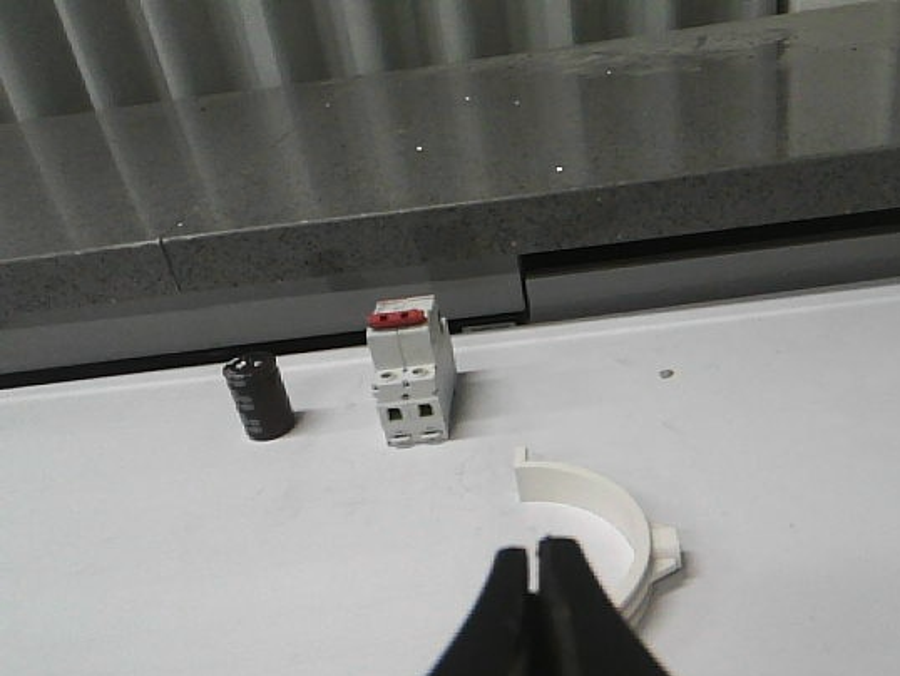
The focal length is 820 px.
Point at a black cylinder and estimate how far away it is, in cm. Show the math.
Pixel: (251, 375)
Opposite edges: (244, 354), (276, 437)
Span in the image = sqrt((276 - 244)^2 + (437 - 354)^2) = 89 px
Physical span ≈ 5.2 cm
Distance = focal length * physical span / span in the image = 820 * 5.2 / 89 = 47.9 cm
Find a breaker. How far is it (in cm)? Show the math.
Pixel: (410, 347)
Opposite edges: (404, 298), (421, 442)
Span in the image = sqrt((421 - 404)^2 + (442 - 298)^2) = 145 px
Physical span ≈ 8.3 cm
Distance = focal length * physical span / span in the image = 820 * 8.3 / 145 = 46.9 cm
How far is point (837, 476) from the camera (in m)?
0.40
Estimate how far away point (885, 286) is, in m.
0.56
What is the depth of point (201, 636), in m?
0.36
